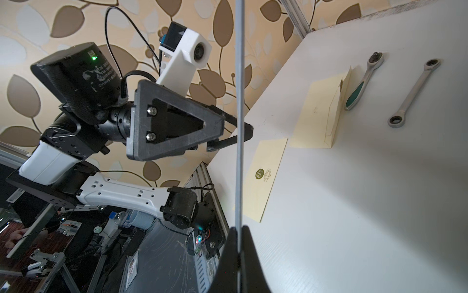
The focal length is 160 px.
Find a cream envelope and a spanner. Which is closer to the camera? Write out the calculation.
Cream envelope: at (317, 122), depth ≈ 40.9 cm
Spanner: at (376, 60), depth ≈ 37.1 cm
Depths: 37.1 < 40.9
Closer: spanner
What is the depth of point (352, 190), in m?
0.281
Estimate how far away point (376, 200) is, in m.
0.251
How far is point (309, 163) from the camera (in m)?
0.366
